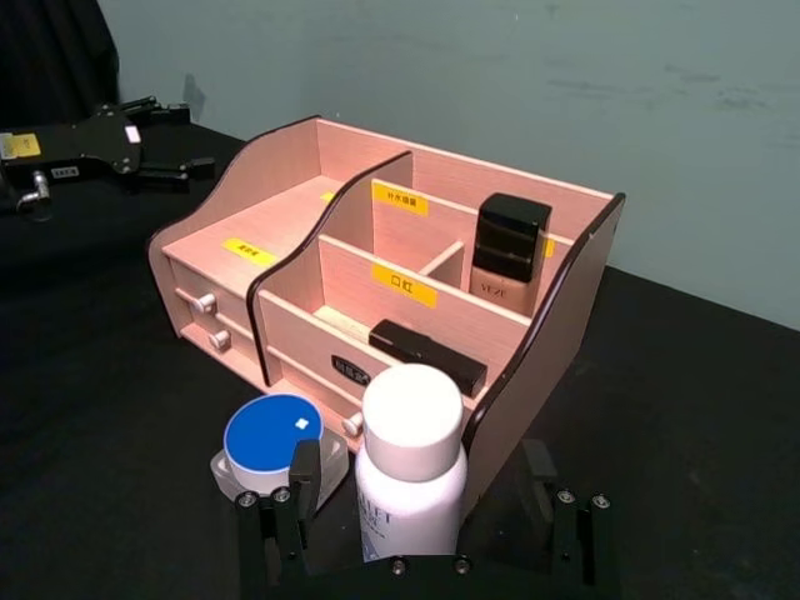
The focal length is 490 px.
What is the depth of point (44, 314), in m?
0.435
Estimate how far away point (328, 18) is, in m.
0.581
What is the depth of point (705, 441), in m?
0.326
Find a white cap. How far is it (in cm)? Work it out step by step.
Pixel: (413, 406)
Endpoints: (412, 364), (412, 480)
Size in pixels = 480 - 364 = 116 px
Actual size ≈ 4.0 cm
Distance from the camera = focal length × actual size / size in pixels = 490 × 4.0 / 116 = 16.9 cm
